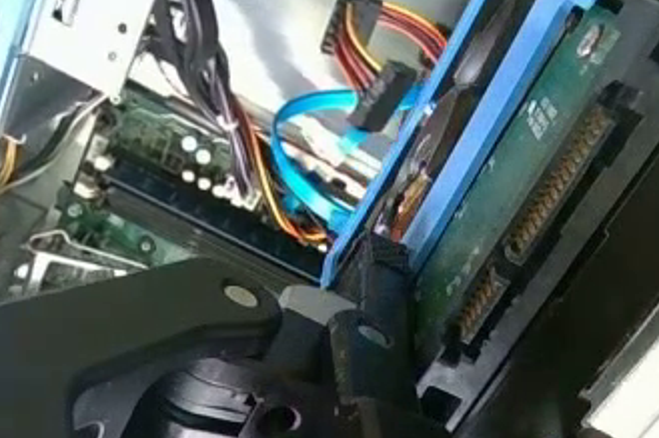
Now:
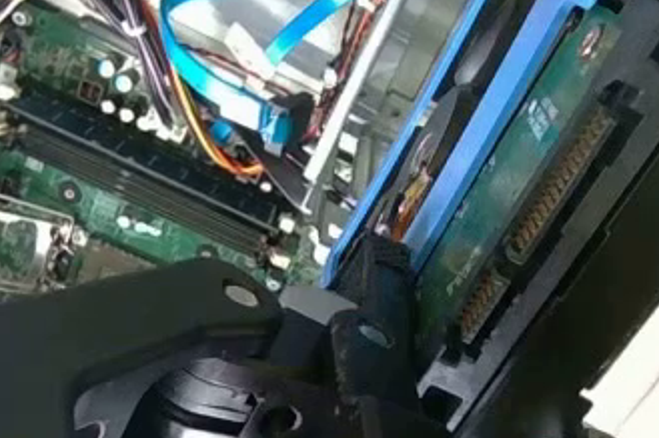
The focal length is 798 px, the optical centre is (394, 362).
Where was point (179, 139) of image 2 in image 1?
[251, 206]
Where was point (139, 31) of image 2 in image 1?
[233, 125]
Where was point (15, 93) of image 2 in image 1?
[110, 163]
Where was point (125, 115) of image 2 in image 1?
[203, 183]
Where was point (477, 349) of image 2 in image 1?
moved
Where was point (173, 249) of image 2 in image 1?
hidden
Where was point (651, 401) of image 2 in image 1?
out of view
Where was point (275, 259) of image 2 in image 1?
hidden
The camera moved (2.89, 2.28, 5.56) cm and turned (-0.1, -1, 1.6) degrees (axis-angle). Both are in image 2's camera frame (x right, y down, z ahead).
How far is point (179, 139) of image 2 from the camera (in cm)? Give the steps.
In image 1: (251, 206)
Lens distortion: small
Without the rotation = (251, 206) rotated by (0.1, 1, -1.6) degrees = (261, 209)
Disparity in x = 261 - 179 = 82 px
Pixels from centre = 261 - 394 = -133 px
Depth = (focal length * move right - pixels from centre * move ahead) / disparity = (798 * 2.89 - (-133) * 5.56) / 82 = (2306.22 - (-739.48)) / 82 = 3045.7 / 82 = 37.1 cm
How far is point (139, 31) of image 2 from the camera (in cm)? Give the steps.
In image 1: (233, 125)
Lens distortion: small
Without the rotation = (233, 125) rotated by (0.1, 1, -1.6) degrees = (241, 129)
Disparity in x = 241 - 139 = 102 px
Pixels from centre = 241 - 394 = -153 px
Depth = (focal length * move right - pixels from centre * move ahead) / disparity = (798 * 2.89 - (-153) * 5.56) / 102 = (2306.22 - (-850.68)) / 102 = 3156.9 / 102 = 30.9 cm
